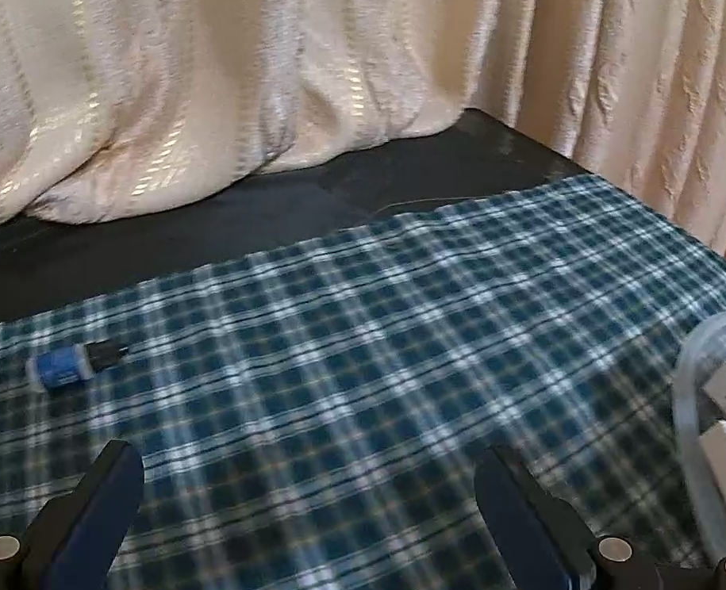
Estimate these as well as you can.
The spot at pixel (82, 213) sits 33.9 cm from the camera.
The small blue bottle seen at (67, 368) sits 21.8 cm from the camera.
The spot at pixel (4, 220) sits 31.4 cm from the camera.
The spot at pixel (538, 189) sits 41.0 cm from the camera.
